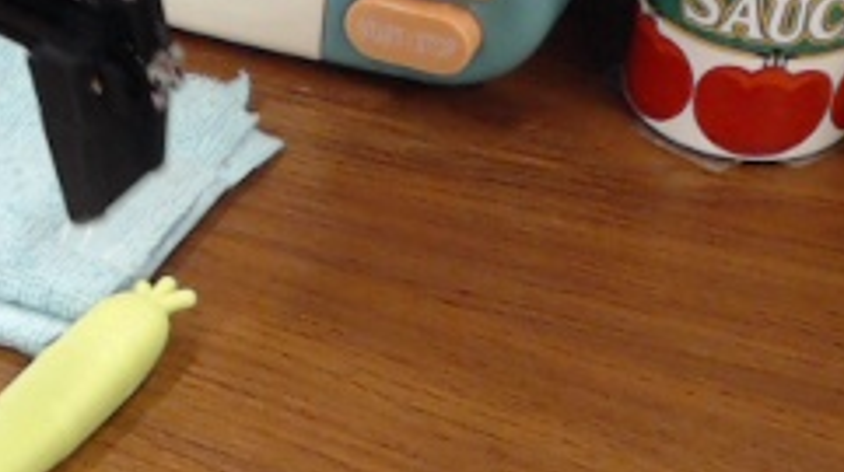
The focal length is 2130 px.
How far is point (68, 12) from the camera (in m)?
0.45
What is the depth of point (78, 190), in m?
0.47
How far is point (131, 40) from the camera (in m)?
0.43
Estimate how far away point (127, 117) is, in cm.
46.8
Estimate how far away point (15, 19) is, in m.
0.45
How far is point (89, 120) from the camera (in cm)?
44.5
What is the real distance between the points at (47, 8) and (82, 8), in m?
0.02
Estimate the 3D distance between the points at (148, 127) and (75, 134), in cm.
2.9
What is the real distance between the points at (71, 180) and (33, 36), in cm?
3.2
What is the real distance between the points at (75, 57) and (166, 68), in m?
0.02
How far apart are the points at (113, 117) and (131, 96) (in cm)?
0.7
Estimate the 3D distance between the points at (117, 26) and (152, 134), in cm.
4.3
